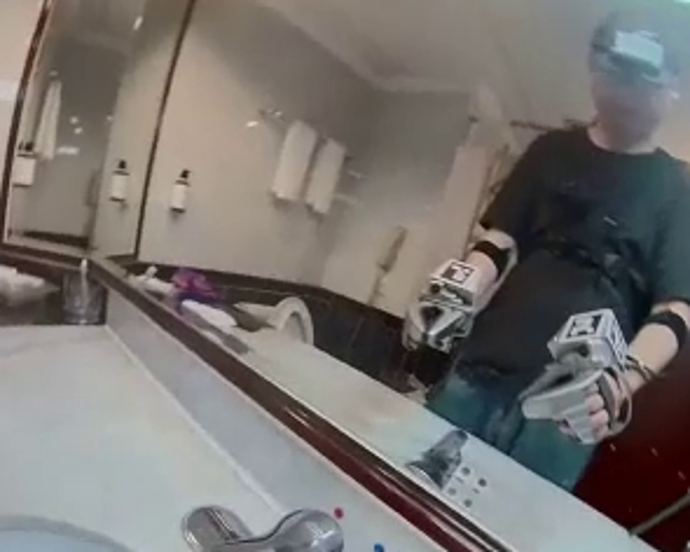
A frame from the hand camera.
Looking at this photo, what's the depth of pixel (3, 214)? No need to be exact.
Pixel (3, 214) sits about 82 cm away.
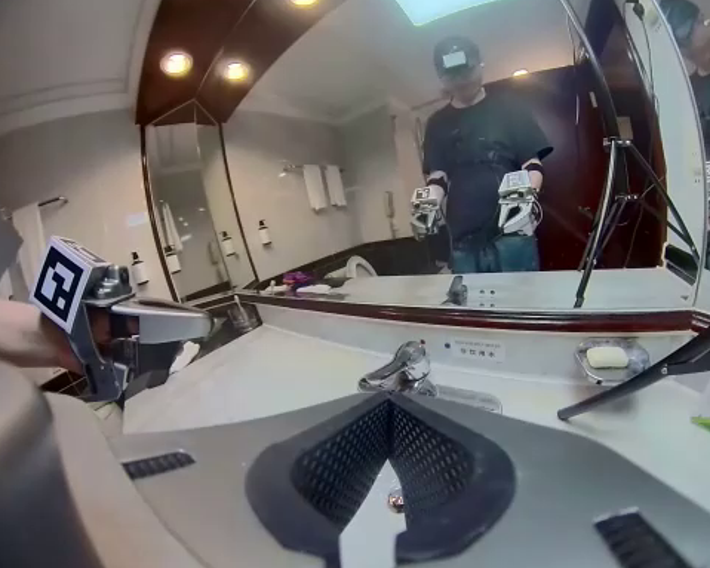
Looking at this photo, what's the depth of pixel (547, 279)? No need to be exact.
Pixel (547, 279) sits about 59 cm away.
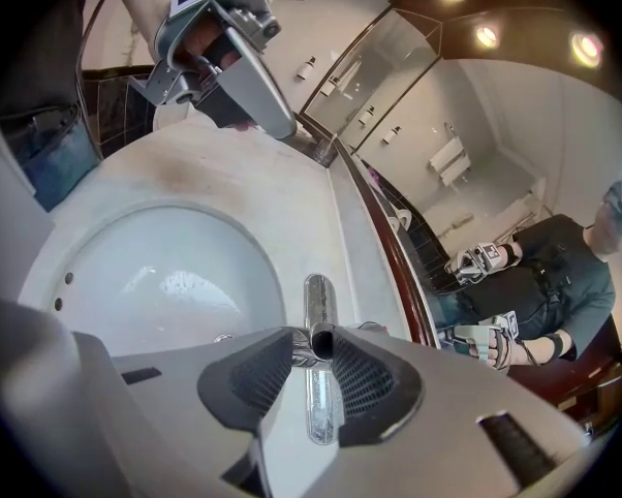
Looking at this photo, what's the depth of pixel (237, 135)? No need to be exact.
Pixel (237, 135) sits about 44 cm away.
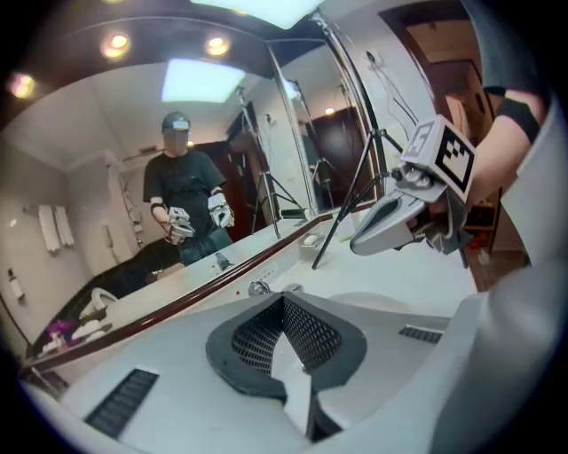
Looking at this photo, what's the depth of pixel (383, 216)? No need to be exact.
Pixel (383, 216) sits about 17 cm away.
